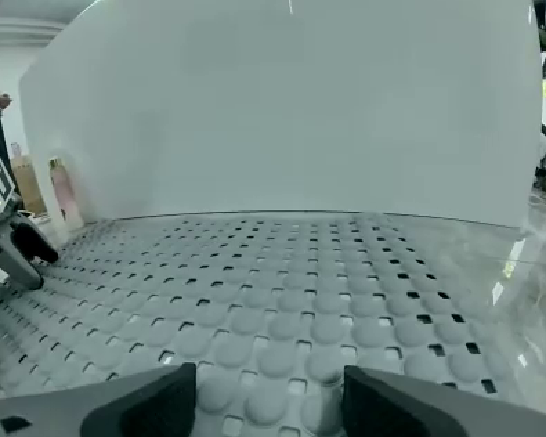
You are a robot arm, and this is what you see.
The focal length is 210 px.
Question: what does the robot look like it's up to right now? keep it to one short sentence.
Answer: its open gripper is hovering over a grey textured mat, but it isn't holding anything, so the exact task isn't clear.

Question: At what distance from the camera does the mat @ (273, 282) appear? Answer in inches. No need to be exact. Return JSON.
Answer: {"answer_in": 6}

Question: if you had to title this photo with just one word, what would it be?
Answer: mat

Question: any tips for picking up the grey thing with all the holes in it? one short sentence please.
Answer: pinch it by an edge and lift slowly, since it looks like a broad, thin sheet.

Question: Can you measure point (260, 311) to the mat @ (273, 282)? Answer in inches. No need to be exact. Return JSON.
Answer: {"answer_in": 1}

